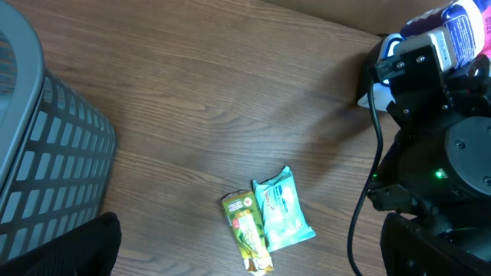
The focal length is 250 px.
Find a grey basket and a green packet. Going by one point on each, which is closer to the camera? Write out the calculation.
Grey basket: pixel (57, 133), depth ~ 24.9 cm
Green packet: pixel (239, 202), depth ~ 41.5 cm
Compare the depths: 24.9 < 41.5
Closer: grey basket
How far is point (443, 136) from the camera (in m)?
0.177
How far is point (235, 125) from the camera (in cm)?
47.7
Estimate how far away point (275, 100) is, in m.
0.491
